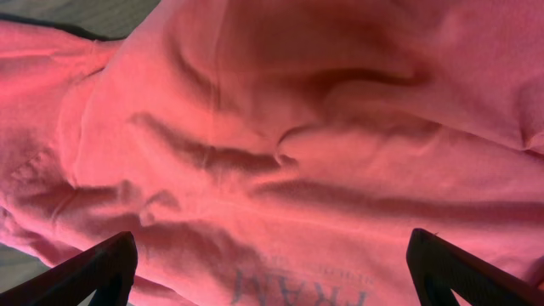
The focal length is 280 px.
**Question:** Can you tell me the distance from the gripper's fingers to the red cloth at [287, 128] in cm?
**Answer:** approx. 10.0 cm

